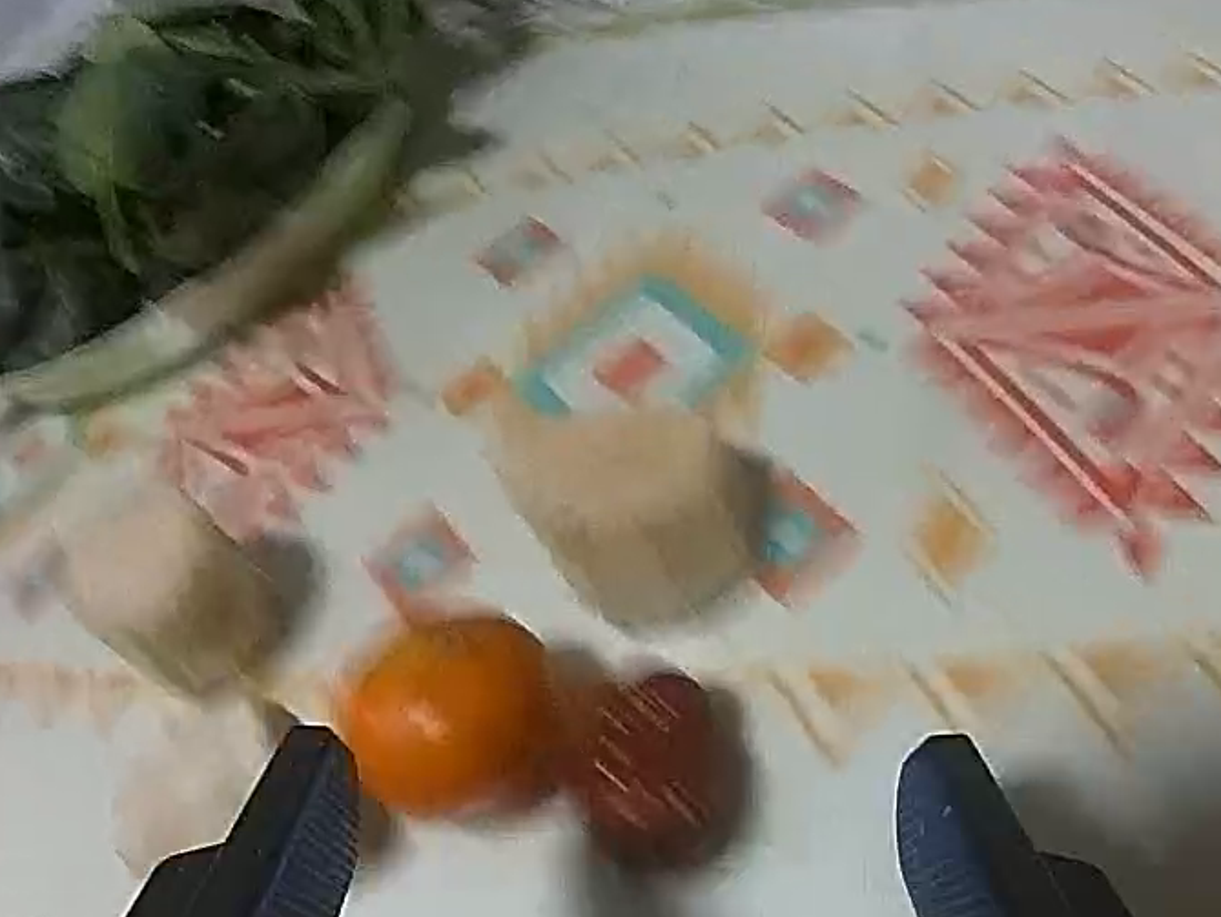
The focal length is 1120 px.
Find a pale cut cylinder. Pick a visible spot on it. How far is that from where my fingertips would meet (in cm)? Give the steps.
Where the fingertips would meet: at (631, 769), depth ≈ 12.9 cm
Pale cut cylinder: at (644, 505), depth ≈ 16.8 cm
Forward = object depth − fingertip depth = 16.8 − 12.9 = 3.9 cm
Right of the fingertips ≈ 0.2 cm
Down from the fingertips ≈ -3.0 cm
Total distance = √(forward² + right² + down²) = √(3.9² + 0.2² + (-3.0)²) = 4.9 cm
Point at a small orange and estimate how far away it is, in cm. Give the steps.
Location: (441, 719)
Edges: (435, 620), (455, 812)
Span in pixels = √((455 − 435)² + (812 − 620)²) = 193 px
Physical span ≈ 2.8 cm
Distance from the camera = focal length × physical span ÷ span in pixels = 1120 × 2.8 ÷ 193 = 16.2 cm
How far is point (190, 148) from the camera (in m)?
0.26
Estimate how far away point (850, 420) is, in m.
0.20
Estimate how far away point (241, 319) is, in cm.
28.9
